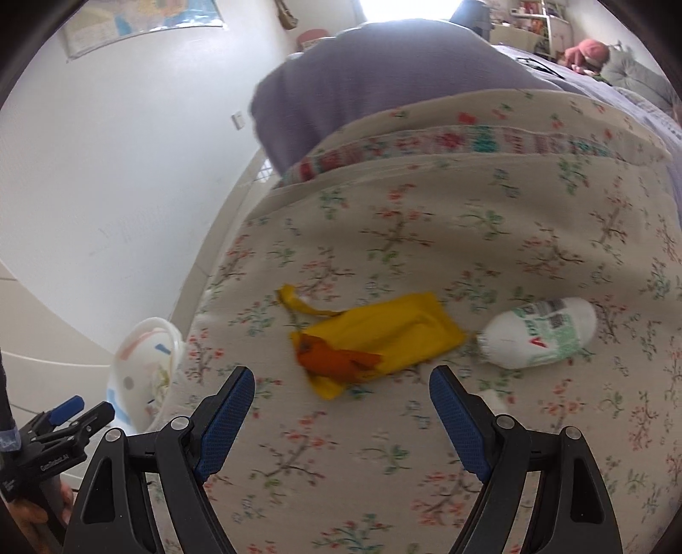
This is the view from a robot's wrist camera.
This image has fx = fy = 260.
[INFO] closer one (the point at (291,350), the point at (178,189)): The point at (291,350)
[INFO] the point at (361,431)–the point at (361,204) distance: 0.172 m
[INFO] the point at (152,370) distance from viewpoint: 0.359 m
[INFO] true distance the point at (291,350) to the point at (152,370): 0.328 m
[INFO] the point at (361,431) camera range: 0.173 m
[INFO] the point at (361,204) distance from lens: 0.198 m
